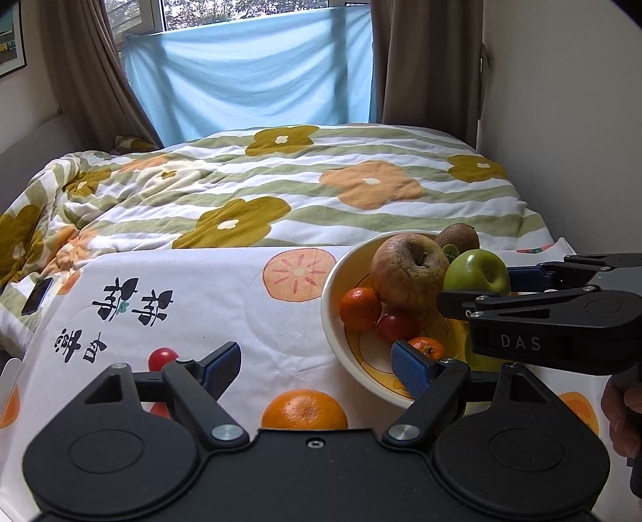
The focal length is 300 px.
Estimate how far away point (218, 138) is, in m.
1.115
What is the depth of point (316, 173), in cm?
85.0
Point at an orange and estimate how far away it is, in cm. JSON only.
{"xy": [305, 410], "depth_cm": 17.7}
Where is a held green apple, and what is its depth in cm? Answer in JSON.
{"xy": [478, 271], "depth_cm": 17.4}
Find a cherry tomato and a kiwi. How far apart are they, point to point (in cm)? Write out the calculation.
Cherry tomato: pixel (397, 327), depth ≈ 23.2 cm
Kiwi: pixel (458, 237), depth ≈ 26.3 cm
Difference in the image plane ≈ 10.6 cm
Depth difference = 26.3 - 23.2 = 3.1 cm
Straight-line distance = √(difference in the image plane² + depth difference²) = √(10.6² + 3.1²) = 11.0 cm
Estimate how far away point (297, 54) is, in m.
1.141
